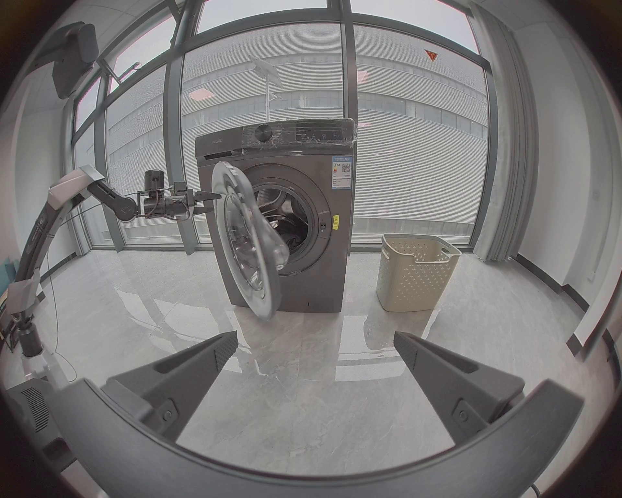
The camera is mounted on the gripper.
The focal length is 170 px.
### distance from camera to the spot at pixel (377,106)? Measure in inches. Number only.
36.8

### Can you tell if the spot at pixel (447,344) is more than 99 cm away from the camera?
no

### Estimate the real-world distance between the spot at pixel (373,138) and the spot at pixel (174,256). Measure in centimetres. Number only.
204.3

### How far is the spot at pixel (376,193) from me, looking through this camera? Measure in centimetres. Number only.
124.1

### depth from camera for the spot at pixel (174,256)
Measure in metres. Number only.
1.381

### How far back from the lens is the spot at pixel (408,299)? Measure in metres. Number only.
0.741

